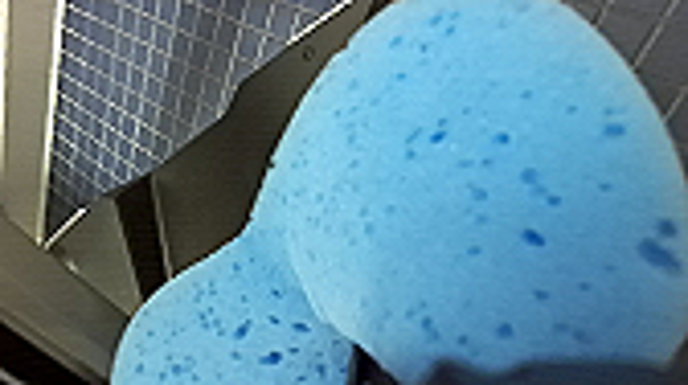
Let me know the depth of the surface at (227, 83). [inches] Round it.
25 inches
Check: the surface at (157, 251) nearer than 30 inches to camera? (Y/N)
Y
Please tell me the depth of the surface at (169, 22) as seen from the camera. [inches] Round it.
26 inches
Of the surface at (30, 129) and the surface at (260, 129), which lies nearer to the camera?
The surface at (260, 129)
Find the real distance, not the image one, between the surface at (30, 129) and the surface at (227, 83). [inches] Round it.
25 inches
The surface at (51, 43) closer than 69 inches to the lens? (Y/N)
Y
